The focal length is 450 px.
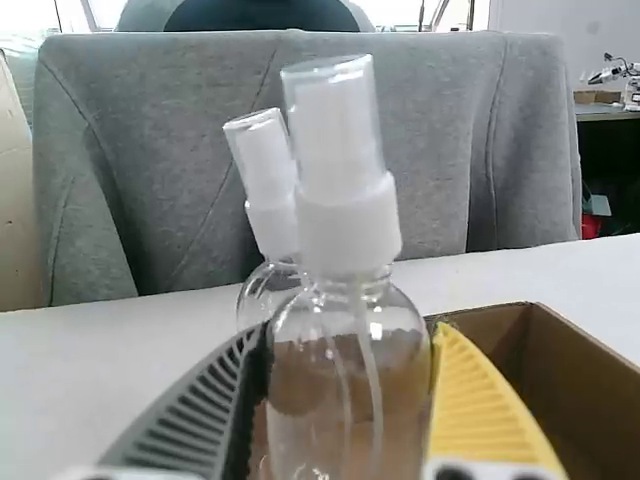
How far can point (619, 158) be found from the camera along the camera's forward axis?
1.91 metres

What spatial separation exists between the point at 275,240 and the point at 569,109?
424mm

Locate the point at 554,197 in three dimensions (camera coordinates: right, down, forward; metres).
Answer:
(0.230, -0.043, 0.445)

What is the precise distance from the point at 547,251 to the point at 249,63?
30.3cm

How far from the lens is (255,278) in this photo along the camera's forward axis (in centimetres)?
15.9

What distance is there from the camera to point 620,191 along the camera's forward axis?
5.712 ft

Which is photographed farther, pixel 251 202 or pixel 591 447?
pixel 591 447

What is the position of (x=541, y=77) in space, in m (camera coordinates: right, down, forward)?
(0.207, -0.153, 0.423)

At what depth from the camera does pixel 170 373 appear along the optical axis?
26.3 centimetres

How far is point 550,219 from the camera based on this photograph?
0.45 m

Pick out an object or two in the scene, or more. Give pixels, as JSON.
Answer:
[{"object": "capped bottle", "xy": [345, 391]}]

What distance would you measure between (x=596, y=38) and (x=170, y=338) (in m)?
2.71

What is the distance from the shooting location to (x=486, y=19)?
86.89 inches

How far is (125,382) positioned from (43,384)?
0.05m

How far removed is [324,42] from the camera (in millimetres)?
343

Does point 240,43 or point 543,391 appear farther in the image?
point 240,43

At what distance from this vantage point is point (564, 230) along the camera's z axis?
0.45 m
